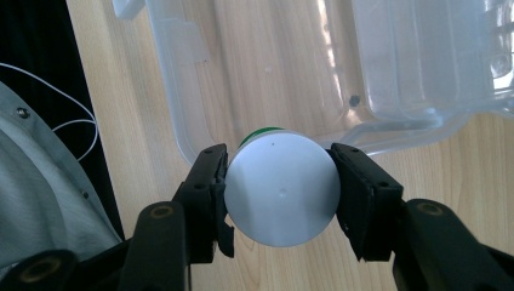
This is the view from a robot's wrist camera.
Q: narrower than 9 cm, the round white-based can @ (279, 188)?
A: yes
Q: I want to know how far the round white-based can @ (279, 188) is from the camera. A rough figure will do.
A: 8 cm
